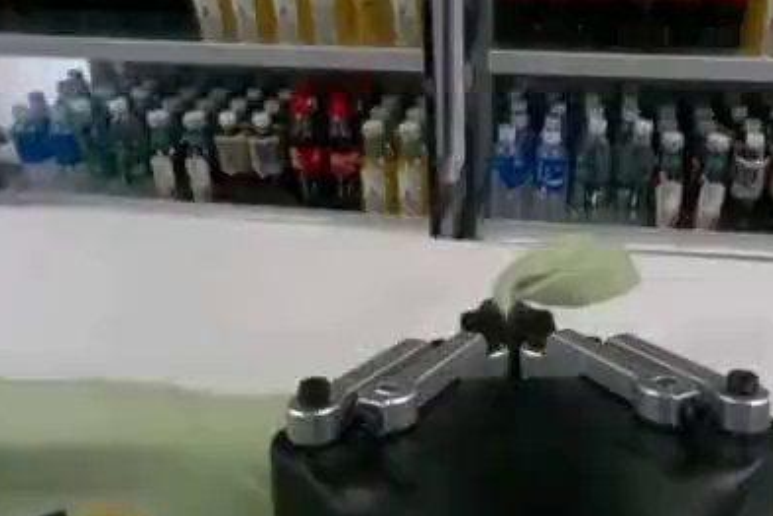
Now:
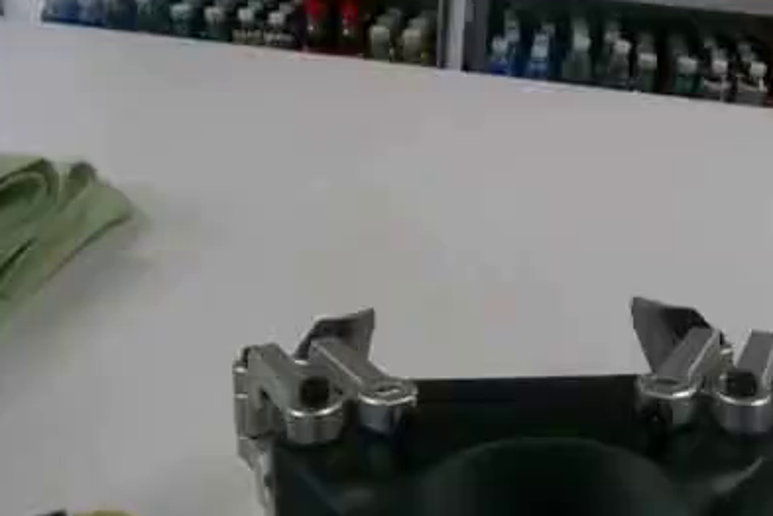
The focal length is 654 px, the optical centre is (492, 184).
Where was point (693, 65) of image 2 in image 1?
[725, 142]
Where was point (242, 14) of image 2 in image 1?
[224, 118]
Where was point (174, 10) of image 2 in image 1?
[151, 118]
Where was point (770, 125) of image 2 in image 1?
out of view
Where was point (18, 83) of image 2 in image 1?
out of view
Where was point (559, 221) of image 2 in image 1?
out of view
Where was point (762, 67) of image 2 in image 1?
out of view
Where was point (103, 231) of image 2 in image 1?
out of view
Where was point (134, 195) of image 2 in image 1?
out of view
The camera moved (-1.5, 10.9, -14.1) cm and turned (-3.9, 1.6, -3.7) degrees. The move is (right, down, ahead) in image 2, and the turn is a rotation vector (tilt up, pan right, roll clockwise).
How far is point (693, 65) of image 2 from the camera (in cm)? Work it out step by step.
Match in image 1: (725, 142)
Lens distortion: small
Corrected for the turn = (725, 142) rotated by (3.9, -1.6, 3.7) degrees = (710, 112)
Disparity in y = 112 - 65 = 47 px
Pixels from centre = 112 - 184 = -72 px
Depth = (focal length · move down - pixels from centre · move ahead) / disparity = (654 · 10.9 - (-72) · (-14.1)) / 47 = (7128.6 - 1015.2) / 47 = 6113.4 / 47 = 130.1 cm
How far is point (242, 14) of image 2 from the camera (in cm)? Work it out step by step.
Match in image 1: (224, 118)
Lens distortion: small
Corrected for the turn = (224, 118) rotated by (3.9, -1.6, 3.7) degrees = (206, 53)
Disparity in y = 53 - 14 = 39 px
Pixels from centre = 53 - 184 = -131 px
Depth = (focal length · move down - pixels from centre · move ahead) / disparity = (654 · 10.9 - (-131) · (-14.1)) / 39 = (7128.6 - 1847.1) / 39 = 5281.5 / 39 = 135.4 cm
